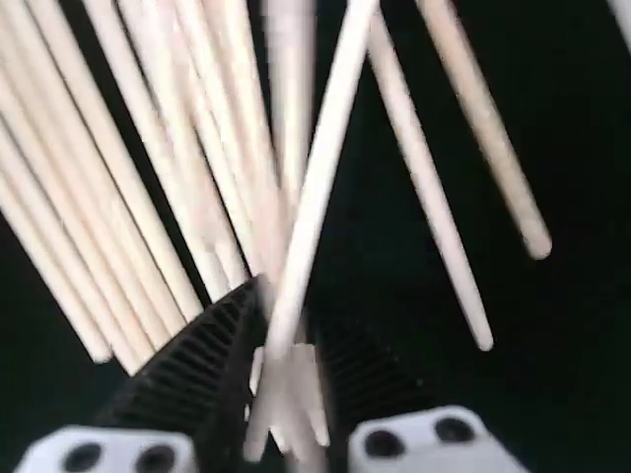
[request] I need to know which is nearer the camera, point (359, 384) or point (91, 297).
[reply] Comparing point (359, 384) with point (91, 297), the nearer to the camera is point (359, 384).
[request] What's the distance from my viewpoint to point (557, 325)?
[reply] The photo places point (557, 325) at a depth of 5.1 inches.
[request] Estimate the true distance between point (557, 325) and point (161, 238).
[reply] A string stretched from point (557, 325) to point (161, 238) would measure 4.5 inches.
[request] How far away does point (490, 14) sit from the point where this was shot?
[reply] In this image, the depth of point (490, 14) is roughly 4.0 inches.
[request] Give me the depth of point (161, 238).
[reply] The distance from the camera to point (161, 238) is 4.7 inches.
[request] What distance separates point (52, 236) from the camera?
[reply] The z-distance from the camera to point (52, 236) is 4.7 inches.
[request] Let me know the depth of point (193, 294).
[reply] From the viewpoint of this photo, point (193, 294) is 5.0 inches away.
